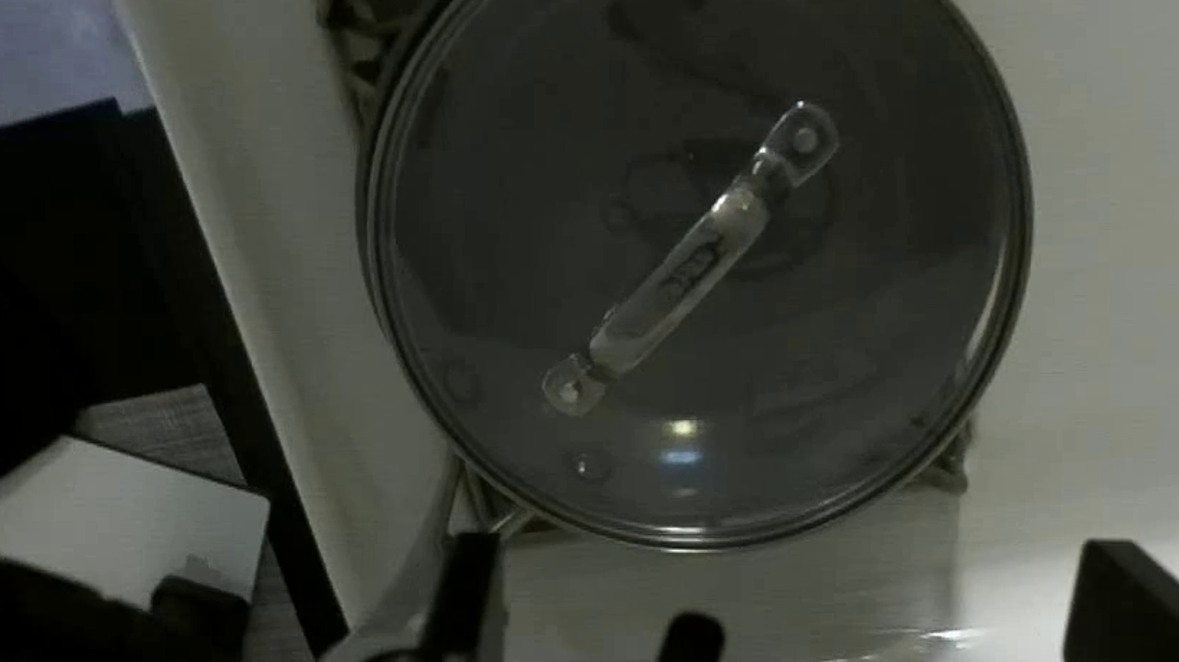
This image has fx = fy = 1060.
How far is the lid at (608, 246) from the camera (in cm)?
34.2
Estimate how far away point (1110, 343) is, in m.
0.436
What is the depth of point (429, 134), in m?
0.346
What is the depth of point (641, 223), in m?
0.359
